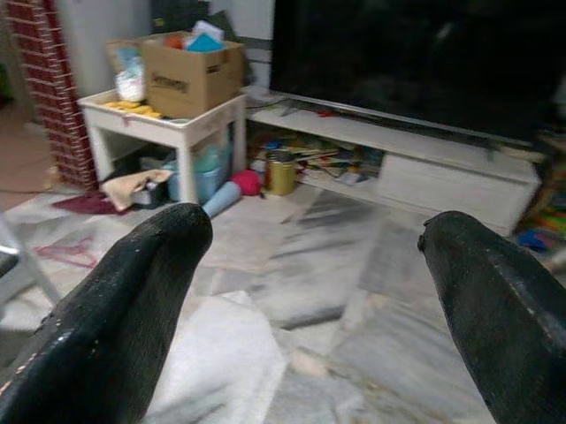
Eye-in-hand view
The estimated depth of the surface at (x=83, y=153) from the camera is 135.2 cm.
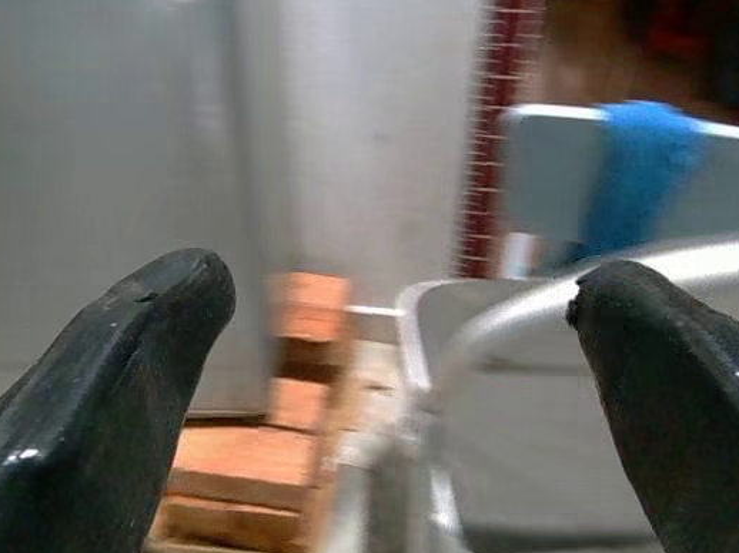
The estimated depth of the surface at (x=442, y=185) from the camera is 98.7 cm.
